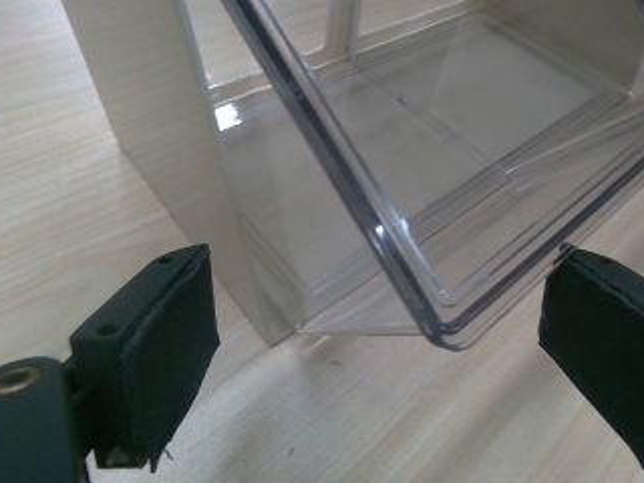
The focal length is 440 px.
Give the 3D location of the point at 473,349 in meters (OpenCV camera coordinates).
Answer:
(0.055, 0.039, 0.156)

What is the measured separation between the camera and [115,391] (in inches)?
2.51

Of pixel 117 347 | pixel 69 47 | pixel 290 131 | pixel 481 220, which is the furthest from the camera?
pixel 69 47

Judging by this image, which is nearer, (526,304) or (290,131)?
(526,304)

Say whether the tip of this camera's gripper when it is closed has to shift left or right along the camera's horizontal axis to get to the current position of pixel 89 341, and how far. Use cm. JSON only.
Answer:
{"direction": "left", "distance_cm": 4.6}

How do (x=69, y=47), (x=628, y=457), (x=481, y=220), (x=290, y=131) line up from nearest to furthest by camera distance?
(x=628, y=457)
(x=481, y=220)
(x=290, y=131)
(x=69, y=47)

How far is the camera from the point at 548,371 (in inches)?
6.01

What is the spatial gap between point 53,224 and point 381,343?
0.135m

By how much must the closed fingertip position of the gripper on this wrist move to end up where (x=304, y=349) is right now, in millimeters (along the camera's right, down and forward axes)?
(-19, 30, 38)

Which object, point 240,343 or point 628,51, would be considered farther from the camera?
point 628,51

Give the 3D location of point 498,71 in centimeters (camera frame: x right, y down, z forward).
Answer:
(10.8, -10.4, 26.3)

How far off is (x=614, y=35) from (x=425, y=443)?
0.875ft

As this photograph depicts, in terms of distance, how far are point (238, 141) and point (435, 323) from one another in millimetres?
160

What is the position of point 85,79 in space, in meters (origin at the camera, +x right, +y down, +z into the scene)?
(-0.122, -0.084, 0.227)

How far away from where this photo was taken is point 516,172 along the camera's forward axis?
0.696 ft

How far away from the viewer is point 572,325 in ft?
0.280

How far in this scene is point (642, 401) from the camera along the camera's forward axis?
69mm

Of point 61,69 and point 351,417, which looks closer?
point 351,417

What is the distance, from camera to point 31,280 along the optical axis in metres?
0.159

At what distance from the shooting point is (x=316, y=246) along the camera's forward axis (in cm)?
17.6

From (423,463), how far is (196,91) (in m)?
0.122

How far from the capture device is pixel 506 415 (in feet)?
0.467

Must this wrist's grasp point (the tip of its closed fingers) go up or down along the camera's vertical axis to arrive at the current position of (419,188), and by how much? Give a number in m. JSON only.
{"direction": "up", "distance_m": 0.032}

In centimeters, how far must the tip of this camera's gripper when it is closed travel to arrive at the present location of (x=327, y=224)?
7.3

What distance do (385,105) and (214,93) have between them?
90 millimetres

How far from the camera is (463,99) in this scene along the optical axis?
243mm
